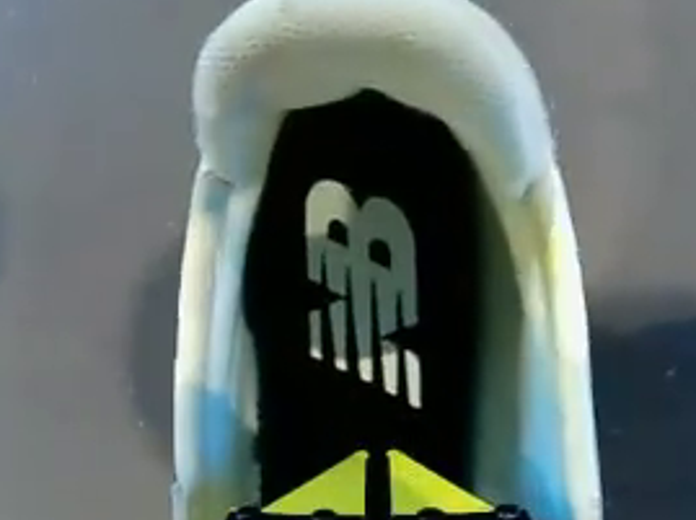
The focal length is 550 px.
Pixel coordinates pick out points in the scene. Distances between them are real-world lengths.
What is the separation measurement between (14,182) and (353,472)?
0.175m

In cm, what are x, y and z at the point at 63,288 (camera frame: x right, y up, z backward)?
(-10.7, -1.1, -18.5)

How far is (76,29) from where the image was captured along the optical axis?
0.607ft

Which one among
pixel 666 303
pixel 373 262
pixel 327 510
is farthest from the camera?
pixel 666 303

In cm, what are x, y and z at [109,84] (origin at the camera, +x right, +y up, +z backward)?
(-9.0, 6.5, -18.4)

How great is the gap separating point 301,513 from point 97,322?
0.131 meters

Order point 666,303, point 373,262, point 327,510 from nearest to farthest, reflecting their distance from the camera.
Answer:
point 327,510 → point 373,262 → point 666,303

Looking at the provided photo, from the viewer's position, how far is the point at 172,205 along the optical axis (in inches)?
7.15

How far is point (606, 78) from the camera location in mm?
170

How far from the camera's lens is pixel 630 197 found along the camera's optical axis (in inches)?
6.69

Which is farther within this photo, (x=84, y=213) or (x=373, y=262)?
(x=84, y=213)

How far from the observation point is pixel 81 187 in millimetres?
184

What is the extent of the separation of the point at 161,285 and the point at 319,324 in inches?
2.90

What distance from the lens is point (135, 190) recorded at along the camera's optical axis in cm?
18.3

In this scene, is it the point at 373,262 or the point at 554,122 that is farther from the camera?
the point at 554,122

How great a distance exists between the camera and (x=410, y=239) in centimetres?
13.6

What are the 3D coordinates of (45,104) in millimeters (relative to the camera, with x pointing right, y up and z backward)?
(-120, 60, -186)

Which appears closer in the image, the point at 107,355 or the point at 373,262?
the point at 373,262

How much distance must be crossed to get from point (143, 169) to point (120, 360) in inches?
2.70

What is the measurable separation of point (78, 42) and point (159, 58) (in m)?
0.039

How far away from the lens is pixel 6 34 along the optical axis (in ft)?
0.616

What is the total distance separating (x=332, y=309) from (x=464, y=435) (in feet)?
0.158

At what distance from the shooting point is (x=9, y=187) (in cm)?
18.7
